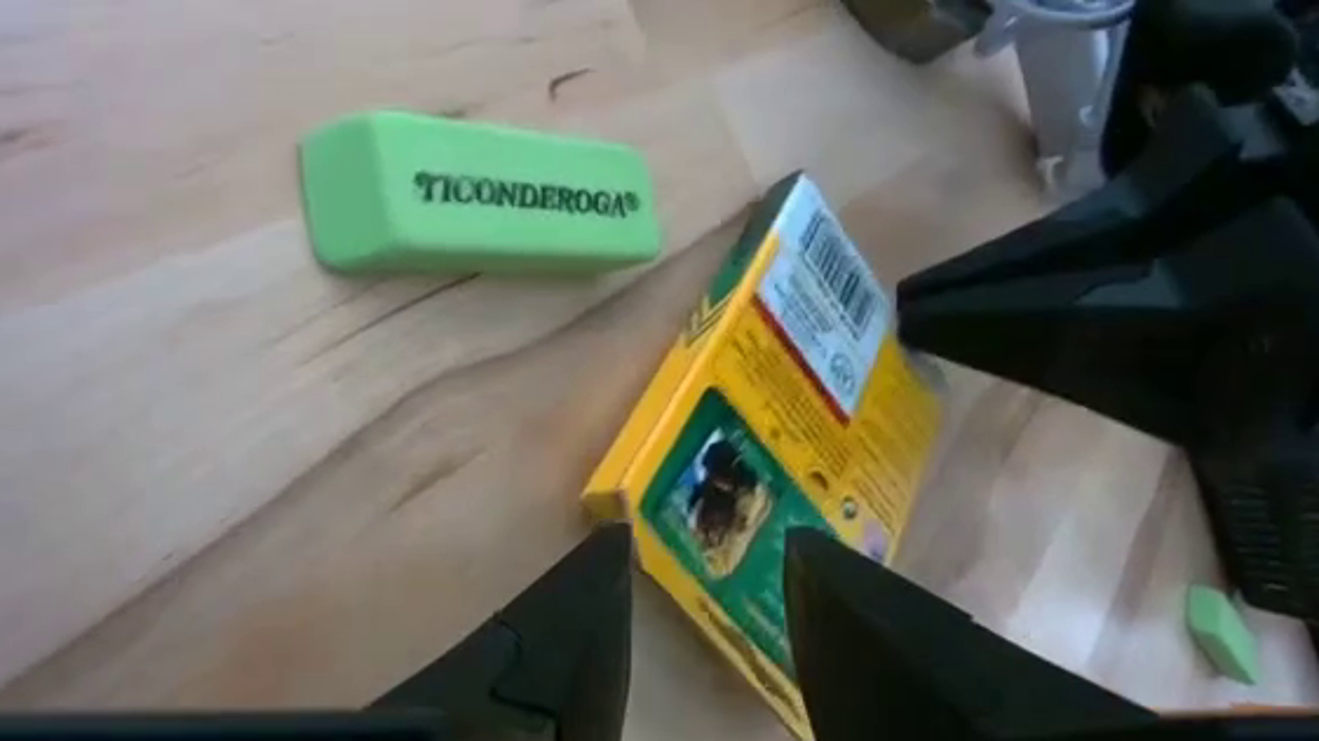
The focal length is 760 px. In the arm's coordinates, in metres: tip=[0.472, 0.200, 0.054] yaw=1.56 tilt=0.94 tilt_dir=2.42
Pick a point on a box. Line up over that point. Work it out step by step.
Box: pixel (778, 437)
Spot straight below the gripper: (581, 573)
Offset right in the image ≈ 0.037 m
Offset up in the image ≈ 0.027 m
Image right, in the arm's axes = (cos(yaw), sin(yaw)) = (cos(1.56), sin(1.56)) = (0.011, 1.000)
Image up, in the arm's axes = (-sin(yaw), cos(yaw)) = (-1.000, 0.011)
Move = offset right × image right + offset up × image up = 0.037 × (0.011, 1.000) + 0.027 × (-1.000, 0.011) = (-0.027, 0.037) m
New position = tip + move = (0.472, 0.200) + (-0.027, 0.037) = (0.445, 0.237) m
Distance to move = √((-0.027)² + 0.037²) = 0.046 m
Lined up before the move (within 0.02 m)? 0.046 ≥ 0.02, so no
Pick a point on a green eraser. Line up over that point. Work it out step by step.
Green eraser: pixel (437, 193)
Spot straight below the gripper: (581, 573)
Offset right in the image ≈ -0.039 m
Offset up in the image ≈ 0.051 m
Image right, in the arm's axes = (cos(yaw), sin(yaw)) = (cos(1.56), sin(1.56)) = (0.011, 1.000)
Image up, in the arm's axes = (-sin(yaw), cos(yaw)) = (-1.000, 0.011)
Move = offset right × image right + offset up × image up = -0.039 × (0.011, 1.000) + 0.051 × (-1.000, 0.011) = (-0.051, -0.038) m
New position = tip + move = (0.472, 0.200) + (-0.051, -0.038) = (0.421, 0.162) m
Distance to move = √((-0.051)² + (-0.038)²) = 0.064 m
Lined up before the move (within 0.02 m)? 0.064 ≥ 0.02, so no
